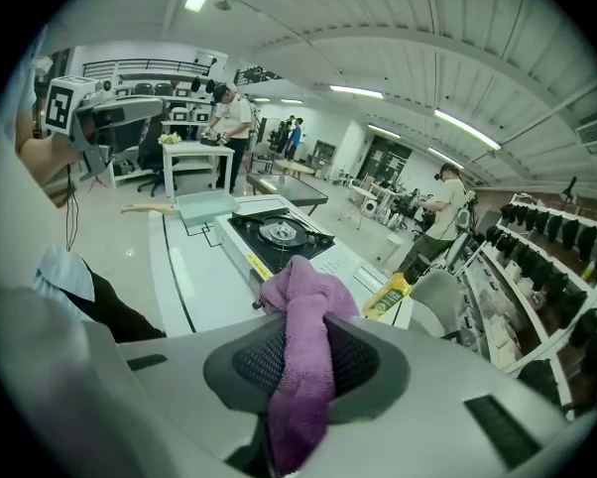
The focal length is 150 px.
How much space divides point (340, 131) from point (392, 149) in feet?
7.704

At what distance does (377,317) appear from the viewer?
0.328 m

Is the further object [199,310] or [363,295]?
[363,295]

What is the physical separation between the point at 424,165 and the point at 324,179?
3.930m

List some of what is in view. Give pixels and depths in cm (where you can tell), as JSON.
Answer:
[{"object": "cloth", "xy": [303, 349]}, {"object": "stove", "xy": [281, 233], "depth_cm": 40.4}]

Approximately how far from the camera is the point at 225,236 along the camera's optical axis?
1.172 ft

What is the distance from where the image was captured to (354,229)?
273.8cm

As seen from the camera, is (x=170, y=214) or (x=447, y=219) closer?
(x=170, y=214)

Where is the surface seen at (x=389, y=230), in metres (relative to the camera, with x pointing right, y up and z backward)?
(2.229, 0.210, -3.321)

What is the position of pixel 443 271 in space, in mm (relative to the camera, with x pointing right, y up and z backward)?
(966, -218, -737)

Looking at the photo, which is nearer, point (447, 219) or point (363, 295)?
point (363, 295)

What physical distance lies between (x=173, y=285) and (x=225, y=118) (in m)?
2.445

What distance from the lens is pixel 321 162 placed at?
5.131m

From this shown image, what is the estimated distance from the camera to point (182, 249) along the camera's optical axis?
1.182ft

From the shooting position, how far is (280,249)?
35.0 cm

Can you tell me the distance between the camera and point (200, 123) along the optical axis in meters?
2.211

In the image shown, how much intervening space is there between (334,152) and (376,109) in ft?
6.535

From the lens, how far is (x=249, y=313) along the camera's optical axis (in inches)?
11.36
